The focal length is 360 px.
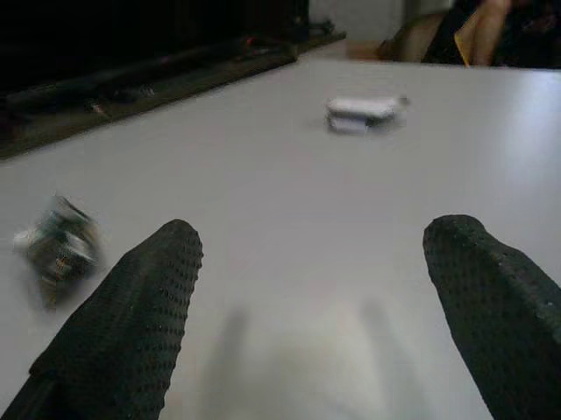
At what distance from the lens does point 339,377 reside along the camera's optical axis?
16.8 cm

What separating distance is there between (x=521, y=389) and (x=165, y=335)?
2.66 inches

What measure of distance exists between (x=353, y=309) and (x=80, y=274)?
18.4 centimetres

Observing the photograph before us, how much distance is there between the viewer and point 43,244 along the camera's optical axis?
9.94 inches

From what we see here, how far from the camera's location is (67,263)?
0.749ft

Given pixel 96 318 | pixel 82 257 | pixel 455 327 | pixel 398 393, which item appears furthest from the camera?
pixel 82 257

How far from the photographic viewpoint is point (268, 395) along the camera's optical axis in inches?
6.49

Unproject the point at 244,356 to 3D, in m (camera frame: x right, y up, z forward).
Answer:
(-0.020, -0.075, 0.184)

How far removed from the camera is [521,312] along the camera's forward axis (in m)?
0.06

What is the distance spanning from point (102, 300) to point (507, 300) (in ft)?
0.25

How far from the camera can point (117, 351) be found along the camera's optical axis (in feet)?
0.19

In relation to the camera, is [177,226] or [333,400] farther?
[333,400]

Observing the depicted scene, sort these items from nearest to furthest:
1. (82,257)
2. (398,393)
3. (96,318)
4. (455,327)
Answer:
(96,318), (455,327), (398,393), (82,257)

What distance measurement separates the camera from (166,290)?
0.07m

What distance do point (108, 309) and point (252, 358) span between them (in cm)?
13.4

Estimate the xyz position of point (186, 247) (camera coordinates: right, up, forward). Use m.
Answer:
(-0.024, -0.009, 0.090)

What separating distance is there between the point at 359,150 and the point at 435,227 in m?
0.29

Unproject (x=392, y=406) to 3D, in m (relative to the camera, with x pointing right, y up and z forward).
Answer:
(0.048, -0.085, 0.154)

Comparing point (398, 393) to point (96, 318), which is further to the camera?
point (398, 393)

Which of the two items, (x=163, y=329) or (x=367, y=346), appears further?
(x=367, y=346)

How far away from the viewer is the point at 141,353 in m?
0.06

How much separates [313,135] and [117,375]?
1.289 feet

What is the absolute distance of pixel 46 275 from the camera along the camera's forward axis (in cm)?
23.1
